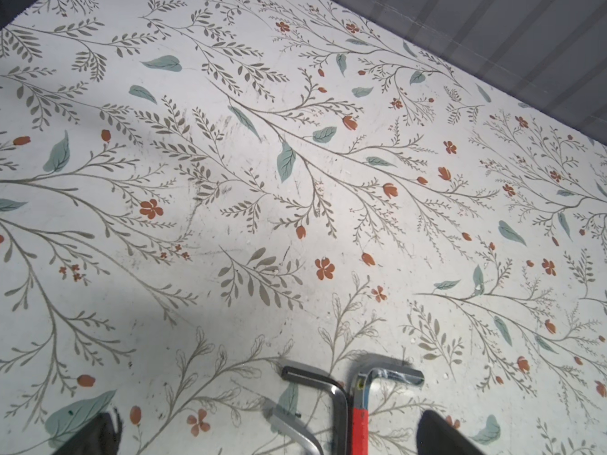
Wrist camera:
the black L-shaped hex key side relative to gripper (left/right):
right
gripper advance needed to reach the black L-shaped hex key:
74 mm
